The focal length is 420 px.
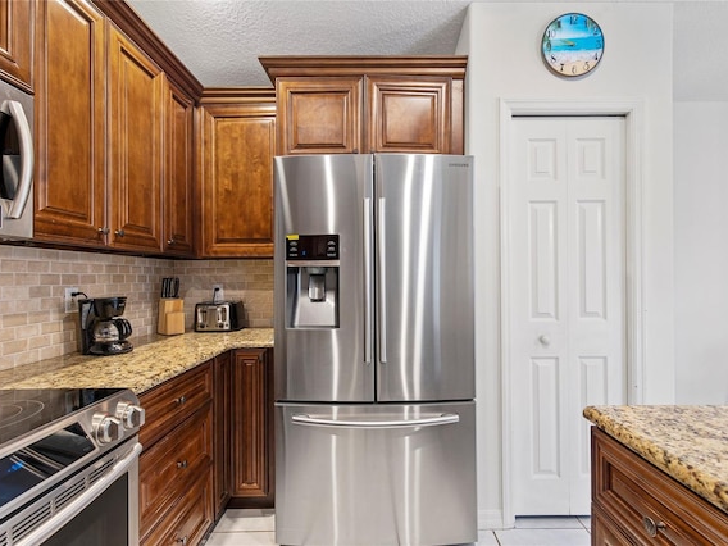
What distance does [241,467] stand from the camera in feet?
7.58

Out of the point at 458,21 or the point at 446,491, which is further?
the point at 458,21

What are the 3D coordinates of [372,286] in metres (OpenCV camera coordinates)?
(0.04, 0.06, 1.96)

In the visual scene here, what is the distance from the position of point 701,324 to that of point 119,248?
4.18 meters

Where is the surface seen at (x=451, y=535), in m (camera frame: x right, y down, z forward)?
(0.41, 1.23, 1.95)

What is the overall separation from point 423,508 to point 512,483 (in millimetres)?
577

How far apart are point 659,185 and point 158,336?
299cm

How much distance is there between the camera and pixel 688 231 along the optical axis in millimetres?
3388

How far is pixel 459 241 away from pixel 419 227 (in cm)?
20

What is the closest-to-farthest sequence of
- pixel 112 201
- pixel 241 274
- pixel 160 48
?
pixel 112 201
pixel 160 48
pixel 241 274

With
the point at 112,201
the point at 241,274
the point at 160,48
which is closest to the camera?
the point at 112,201

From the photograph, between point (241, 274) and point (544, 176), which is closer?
point (544, 176)

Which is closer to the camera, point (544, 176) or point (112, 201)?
point (112, 201)

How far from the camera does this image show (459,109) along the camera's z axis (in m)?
2.24

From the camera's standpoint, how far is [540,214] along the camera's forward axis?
2276 millimetres

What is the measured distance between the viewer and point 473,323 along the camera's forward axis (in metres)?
2.00

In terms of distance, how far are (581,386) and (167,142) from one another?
8.62ft

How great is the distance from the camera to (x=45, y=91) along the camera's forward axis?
1.42 m

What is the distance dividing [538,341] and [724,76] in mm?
2561

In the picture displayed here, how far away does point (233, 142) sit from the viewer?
2.69m

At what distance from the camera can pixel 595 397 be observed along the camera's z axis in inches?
89.0

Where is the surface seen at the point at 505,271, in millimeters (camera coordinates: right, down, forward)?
(751, -10, 2199)

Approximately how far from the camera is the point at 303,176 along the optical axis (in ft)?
6.48
